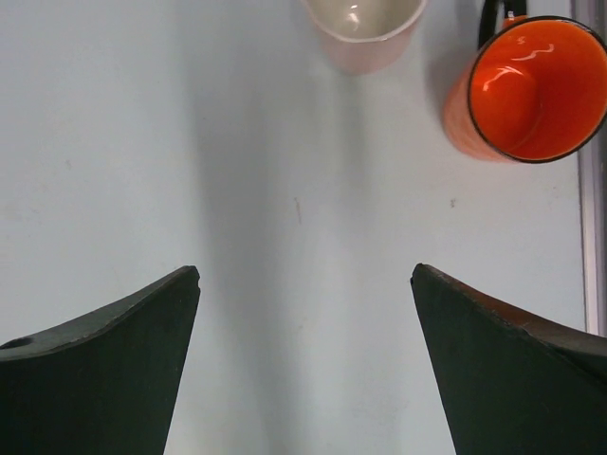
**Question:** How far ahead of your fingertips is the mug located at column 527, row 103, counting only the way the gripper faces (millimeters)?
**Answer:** Roughly 188 millimeters

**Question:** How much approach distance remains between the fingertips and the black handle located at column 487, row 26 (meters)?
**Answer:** Roughly 0.208 meters

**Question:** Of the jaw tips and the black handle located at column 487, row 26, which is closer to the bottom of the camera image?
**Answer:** The jaw tips

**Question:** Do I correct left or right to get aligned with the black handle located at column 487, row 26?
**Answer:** Right

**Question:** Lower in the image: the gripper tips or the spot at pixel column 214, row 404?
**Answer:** The spot at pixel column 214, row 404

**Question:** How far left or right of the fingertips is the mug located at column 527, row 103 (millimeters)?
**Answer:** Right 181 millimeters

